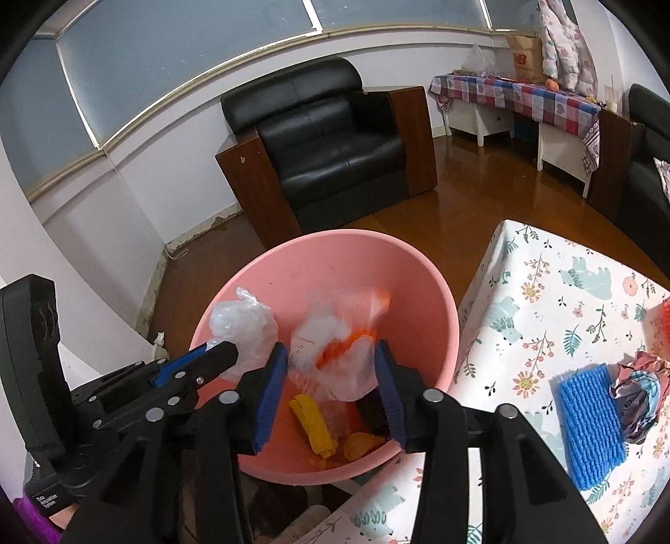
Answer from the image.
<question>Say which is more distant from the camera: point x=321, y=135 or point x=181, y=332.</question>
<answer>point x=321, y=135</answer>
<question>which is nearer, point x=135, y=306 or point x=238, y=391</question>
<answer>point x=238, y=391</answer>
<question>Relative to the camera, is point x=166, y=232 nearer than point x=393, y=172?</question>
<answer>No</answer>
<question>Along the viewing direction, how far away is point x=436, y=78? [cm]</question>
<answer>135.2</answer>
